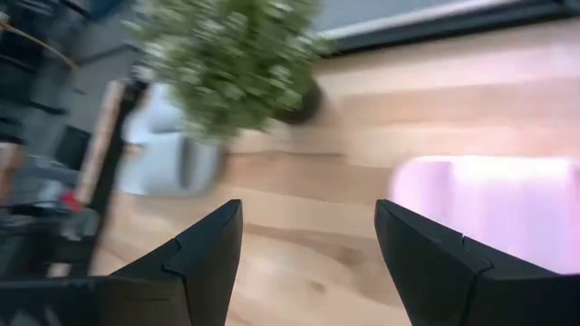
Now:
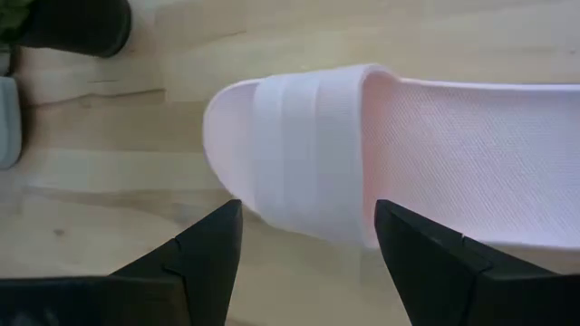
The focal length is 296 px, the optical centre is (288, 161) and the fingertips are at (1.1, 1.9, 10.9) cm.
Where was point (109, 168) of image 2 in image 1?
[285, 209]
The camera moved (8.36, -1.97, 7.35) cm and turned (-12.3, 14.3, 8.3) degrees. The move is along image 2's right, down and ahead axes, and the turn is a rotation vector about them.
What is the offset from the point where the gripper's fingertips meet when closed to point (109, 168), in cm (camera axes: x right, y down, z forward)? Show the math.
Same point in image 1: (285, 209)
Lens distortion: small
Corrected for the turn = (285, 209) rotated by (12.3, -14.3, -8.3) degrees = (212, 151)
Shift in x = 212 - 109 = 103 px
Pixels from centre = 212 - 288 = -76 px
Depth = (focal length * move right - pixels from centre * move ahead) / shift = (296 * 8.36 - (-76) * 7.35) / 103 = (2474.56 - (-558.6)) / 103 = 3033.16 / 103 = 29.4 cm
Right of the camera ~ -18.0 cm
Down from the camera ~ 0.8 cm
From the fingertips = (right, down, depth) - fingertips = (-18.0, 0.8, 29.4) - (1.1, 1.9, 10.9) = (-19.1, -1.1, 18.5) cm
Would the fingertips close on that exact spot? no
